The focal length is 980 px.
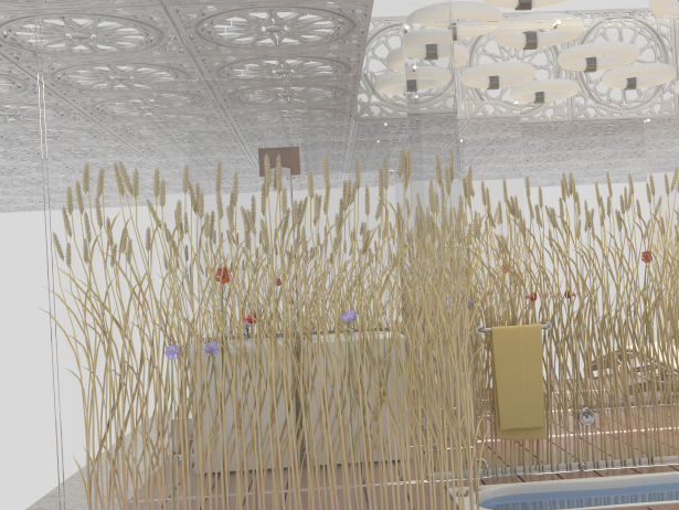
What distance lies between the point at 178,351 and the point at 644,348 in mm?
2766

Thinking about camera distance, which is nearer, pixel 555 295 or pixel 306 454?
pixel 306 454

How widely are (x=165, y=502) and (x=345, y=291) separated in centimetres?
119

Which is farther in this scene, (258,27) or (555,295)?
(555,295)

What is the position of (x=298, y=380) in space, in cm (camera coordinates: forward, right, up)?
(427, -18, -55)

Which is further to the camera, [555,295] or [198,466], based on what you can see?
[555,295]

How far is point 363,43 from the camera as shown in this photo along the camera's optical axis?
432 centimetres

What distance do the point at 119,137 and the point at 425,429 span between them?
1.83 meters

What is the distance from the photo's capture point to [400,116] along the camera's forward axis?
4308 mm

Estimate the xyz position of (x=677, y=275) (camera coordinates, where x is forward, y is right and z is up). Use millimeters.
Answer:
(5560, 1954, -118)

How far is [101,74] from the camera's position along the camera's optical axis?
4.30 metres

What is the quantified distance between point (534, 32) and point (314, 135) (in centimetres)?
194

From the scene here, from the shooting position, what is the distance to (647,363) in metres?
5.54

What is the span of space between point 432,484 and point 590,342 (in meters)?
1.72

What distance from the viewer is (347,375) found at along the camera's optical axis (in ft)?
14.0

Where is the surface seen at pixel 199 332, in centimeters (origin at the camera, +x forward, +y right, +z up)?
(426, -60, -34)

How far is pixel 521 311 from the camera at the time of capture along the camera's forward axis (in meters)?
5.54

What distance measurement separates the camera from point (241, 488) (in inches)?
167

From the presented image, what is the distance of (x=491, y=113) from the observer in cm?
558

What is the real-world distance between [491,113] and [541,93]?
31 cm

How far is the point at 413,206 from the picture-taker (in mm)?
4298
